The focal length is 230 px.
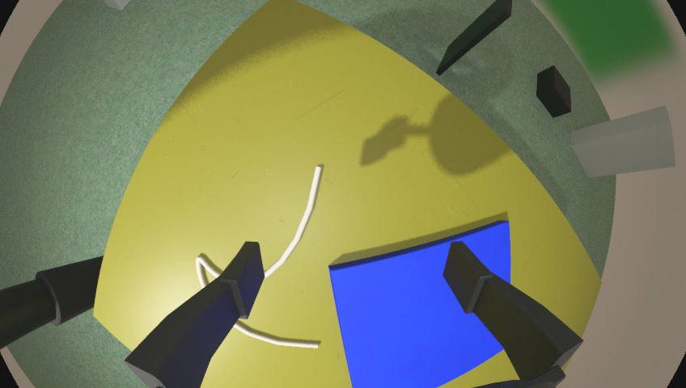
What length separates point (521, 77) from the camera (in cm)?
157.1

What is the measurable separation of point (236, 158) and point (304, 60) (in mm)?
133

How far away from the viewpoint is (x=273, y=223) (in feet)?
0.72

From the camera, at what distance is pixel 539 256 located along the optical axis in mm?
296

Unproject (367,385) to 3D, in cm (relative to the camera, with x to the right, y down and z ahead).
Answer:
(2.9, 22.2, 20.7)

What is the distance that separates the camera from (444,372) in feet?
0.75

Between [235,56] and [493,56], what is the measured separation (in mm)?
2181

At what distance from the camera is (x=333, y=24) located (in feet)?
0.80

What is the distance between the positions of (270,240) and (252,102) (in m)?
0.14

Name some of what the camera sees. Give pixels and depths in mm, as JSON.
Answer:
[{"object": "box", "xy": [414, 313], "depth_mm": 222}]

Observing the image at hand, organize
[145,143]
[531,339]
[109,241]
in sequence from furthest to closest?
[145,143]
[109,241]
[531,339]

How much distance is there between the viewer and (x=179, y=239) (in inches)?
7.79

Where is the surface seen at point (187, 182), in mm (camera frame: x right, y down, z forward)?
(-159, -12, 203)

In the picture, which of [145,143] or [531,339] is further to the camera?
[145,143]

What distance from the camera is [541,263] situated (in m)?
0.30

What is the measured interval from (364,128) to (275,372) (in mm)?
294

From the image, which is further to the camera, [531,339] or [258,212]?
[258,212]

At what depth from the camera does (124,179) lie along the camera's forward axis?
3.039 feet
